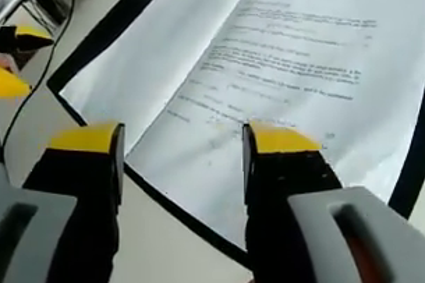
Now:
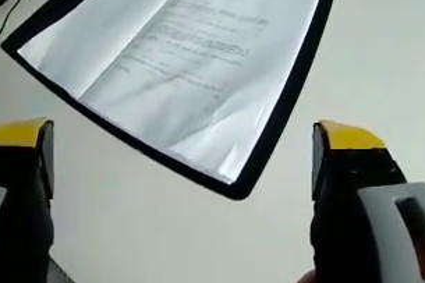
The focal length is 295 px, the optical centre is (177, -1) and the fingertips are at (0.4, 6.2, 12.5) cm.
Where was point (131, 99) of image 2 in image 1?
[194, 163]
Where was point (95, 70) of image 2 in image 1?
[146, 115]
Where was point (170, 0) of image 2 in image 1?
[237, 9]
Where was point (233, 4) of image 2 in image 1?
[322, 3]
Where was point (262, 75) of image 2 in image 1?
[387, 116]
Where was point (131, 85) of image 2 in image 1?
[192, 142]
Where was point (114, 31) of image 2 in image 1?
[170, 58]
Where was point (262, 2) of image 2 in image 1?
out of view
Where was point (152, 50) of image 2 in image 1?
[218, 88]
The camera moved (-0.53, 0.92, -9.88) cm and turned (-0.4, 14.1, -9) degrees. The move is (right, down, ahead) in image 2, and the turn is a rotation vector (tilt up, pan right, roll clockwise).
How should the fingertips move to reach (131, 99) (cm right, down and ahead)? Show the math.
Same point in image 1: (194, 163)
Lens distortion: too large to triangulate
Depth ≈ 26.8 cm
Right of the camera ≈ -4.4 cm
Down from the camera ≈ 9.6 cm
From the fingertips = (right, down, depth) - fingertips = (-4.4, 9.6, 26.8) - (0.4, 6.2, 12.5) = (-4.8, 3.4, 14.3) cm
Between the fingers? no
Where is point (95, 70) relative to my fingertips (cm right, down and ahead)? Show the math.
Same point in image 1: (146, 115)
Lens distortion: small
With the camera's turn undone = (146, 115) rotated by (0.4, -14.1, 9) degrees = (50, 108)
Parallax in x = 50 - 95 = -45 px
Pixels from centre = 50 - 177 = -127 px
Depth = (focal length * move right - pixels from centre * move ahead) / parallax = (295 * (-0.53) - (-127) * (-9.88)) / (-45) = (-156.35 - 1254.76) / (-45) = -1411.11 / (-45) = 31.4 cm
Right of the camera ≈ -9.1 cm
Down from the camera ≈ 7.9 cm
From the fingertips = (right, down, depth) - fingertips = (-9.1, 7.9, 31.4) - (0.4, 6.2, 12.5) = (-9.5, 1.7, 18.9) cm
Between the fingers? no
